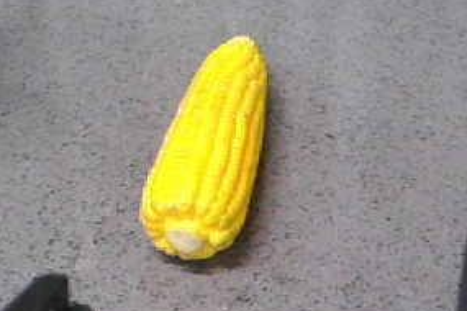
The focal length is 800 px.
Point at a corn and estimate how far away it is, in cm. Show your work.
Position in the image: (202, 174)
Endpoints: (168, 132), (257, 162)
Apparent size = √((257 − 168)² + (162 − 132)²) = 94 px
Real size ≈ 4.8 cm
Depth = focal length × real size ÷ apparent size = 800 × 4.8 ÷ 94 = 40.9 cm
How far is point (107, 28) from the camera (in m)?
0.58
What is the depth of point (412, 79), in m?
0.53
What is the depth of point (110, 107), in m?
0.50
